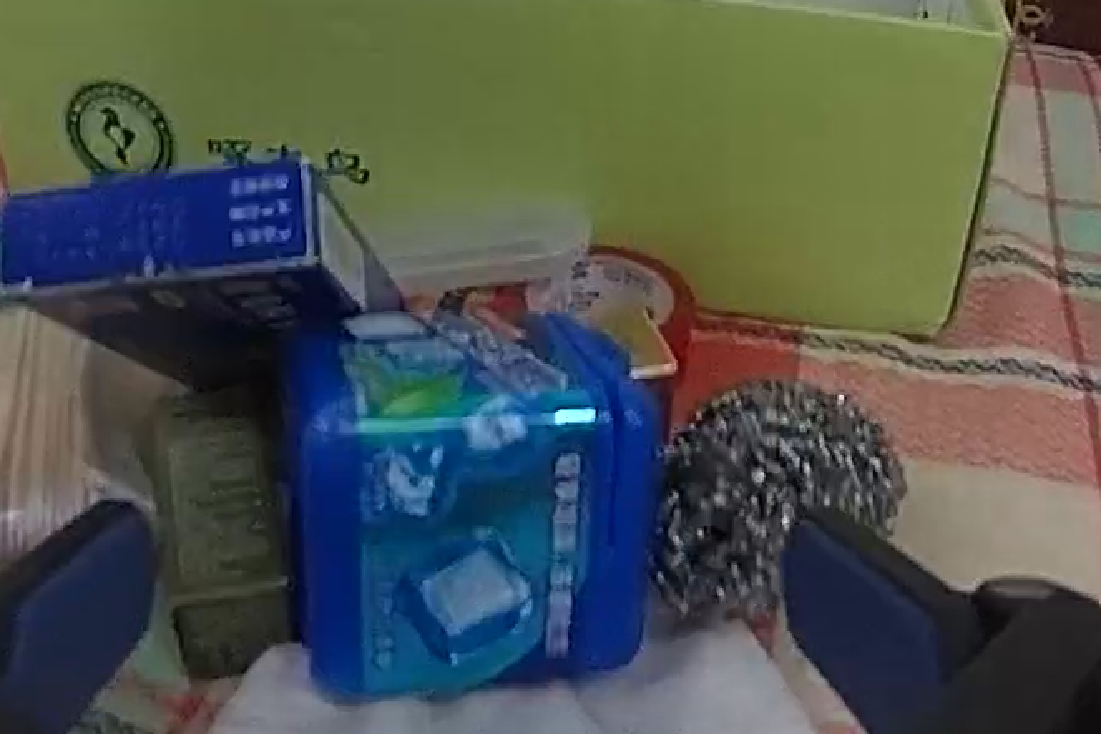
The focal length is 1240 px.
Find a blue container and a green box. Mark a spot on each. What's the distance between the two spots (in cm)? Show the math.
Blue container: pixel (475, 474), depth ≈ 18.6 cm
Green box: pixel (743, 45), depth ≈ 27.5 cm
Offset in the image plane ≈ 10.0 cm
Depth offset = 27.5 - 18.6 = 8.9 cm
Total distance = sqrt(offset in the image plane^2 + depth offset^2) = sqrt(10.0^2 + 8.9^2) = 13.4 cm
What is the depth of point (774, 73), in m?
0.277
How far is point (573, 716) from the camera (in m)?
0.194
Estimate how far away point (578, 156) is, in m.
0.301
